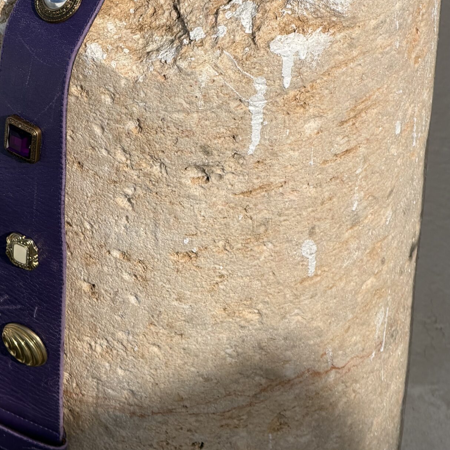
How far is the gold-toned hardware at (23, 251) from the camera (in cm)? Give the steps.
Edges: (22, 234), (22, 268)
Real size ~ 1.9 cm
Size in pixels = 268 - 234 = 34 px
Focal length ~ 2740 px
Depth = focal length * real size / size in pixels = 2740 * 1.9 / 34 = 153.1 cm
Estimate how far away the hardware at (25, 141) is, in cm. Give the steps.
Edges: (8, 116), (36, 162)
Real size ~ 2.8 cm
Size in pixels = sqrt((36 - 8)**2 + (162 - 116)**2) = 54 px
Depth = focal length * real size / size in pixels = 2740 * 2.8 / 54 = 142.1 cm
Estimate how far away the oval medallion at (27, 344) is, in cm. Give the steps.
Edges: (4, 325), (43, 364)
Real size ~ 3.1 cm
Size in pixels = sqrt((43 - 4)**2 + (364 - 325)**2) = 55 px
Depth = focal length * real size / size in pixels = 2740 * 3.1 / 55 = 154.4 cm
